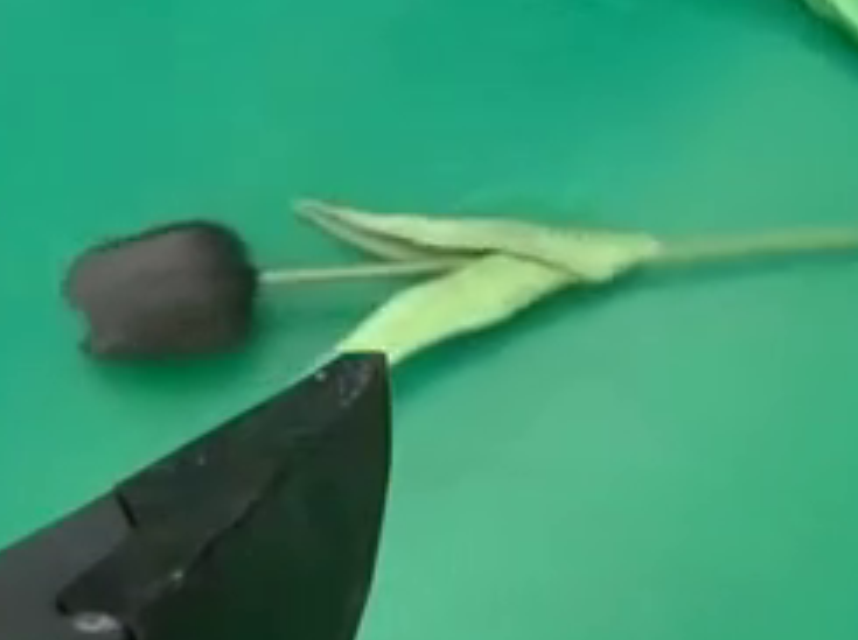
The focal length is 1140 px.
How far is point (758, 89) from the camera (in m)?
0.383
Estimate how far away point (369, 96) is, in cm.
36.4
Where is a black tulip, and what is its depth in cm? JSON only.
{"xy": [166, 285], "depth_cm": 29.3}
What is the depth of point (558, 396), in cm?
32.1
